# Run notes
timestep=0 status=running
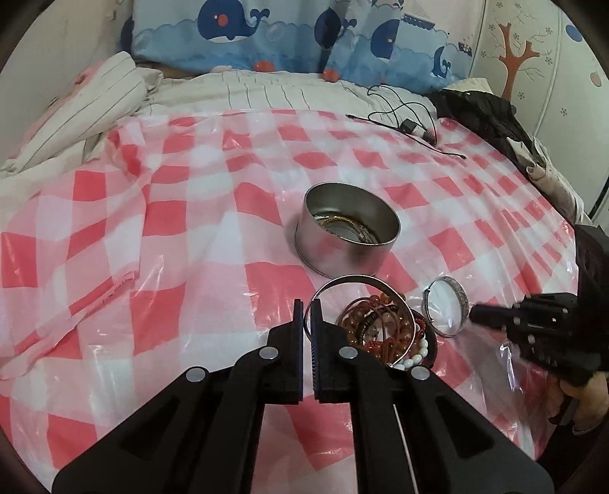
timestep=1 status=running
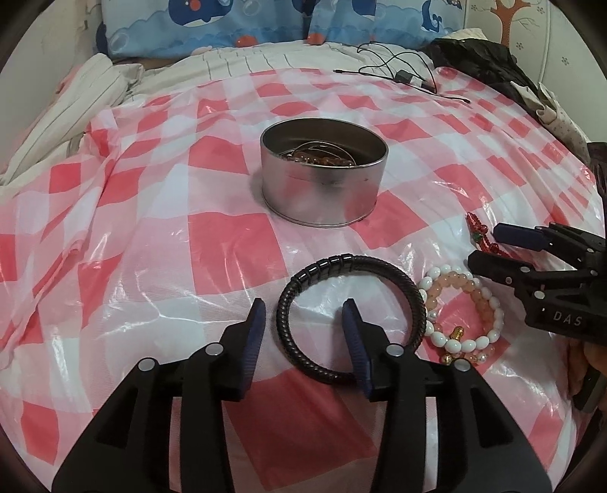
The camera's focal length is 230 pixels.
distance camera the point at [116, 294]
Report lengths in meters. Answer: About 0.099 meters
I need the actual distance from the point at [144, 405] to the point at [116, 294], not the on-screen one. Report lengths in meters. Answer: About 0.081 meters
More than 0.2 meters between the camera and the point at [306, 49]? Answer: Yes
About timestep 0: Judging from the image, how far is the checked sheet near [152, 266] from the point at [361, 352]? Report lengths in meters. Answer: About 0.175 meters
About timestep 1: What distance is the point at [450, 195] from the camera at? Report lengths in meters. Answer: About 0.175 meters
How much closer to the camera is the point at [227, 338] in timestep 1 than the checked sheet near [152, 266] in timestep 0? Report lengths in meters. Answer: 0.084 meters
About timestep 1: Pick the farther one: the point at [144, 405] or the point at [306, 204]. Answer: The point at [306, 204]
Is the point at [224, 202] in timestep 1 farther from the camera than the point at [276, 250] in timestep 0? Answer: No
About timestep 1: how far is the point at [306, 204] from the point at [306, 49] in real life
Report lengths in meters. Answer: About 0.765 meters
